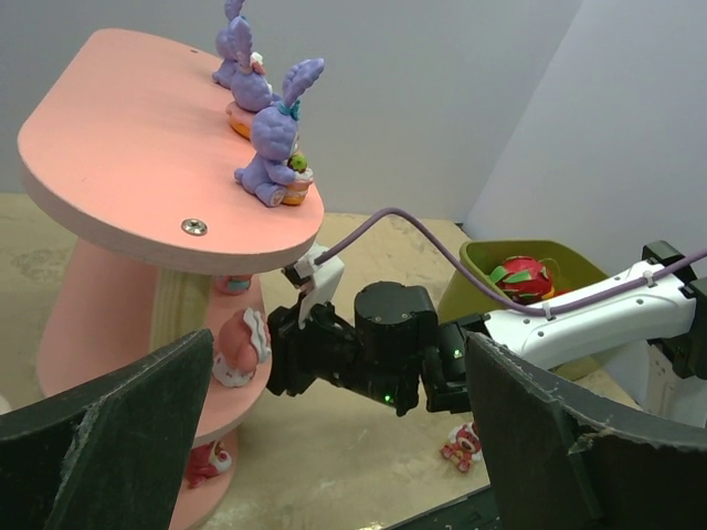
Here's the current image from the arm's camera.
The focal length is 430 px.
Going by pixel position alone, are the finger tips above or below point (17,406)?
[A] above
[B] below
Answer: A
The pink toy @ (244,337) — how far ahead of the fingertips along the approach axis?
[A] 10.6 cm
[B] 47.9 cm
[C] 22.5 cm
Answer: A
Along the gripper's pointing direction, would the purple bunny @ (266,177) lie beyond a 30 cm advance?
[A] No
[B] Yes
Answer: A
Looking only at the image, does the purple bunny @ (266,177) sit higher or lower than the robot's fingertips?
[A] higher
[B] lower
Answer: A
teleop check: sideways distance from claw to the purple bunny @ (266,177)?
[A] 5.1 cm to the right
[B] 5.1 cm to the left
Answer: B
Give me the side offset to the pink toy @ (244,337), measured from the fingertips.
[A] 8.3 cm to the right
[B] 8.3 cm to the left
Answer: B
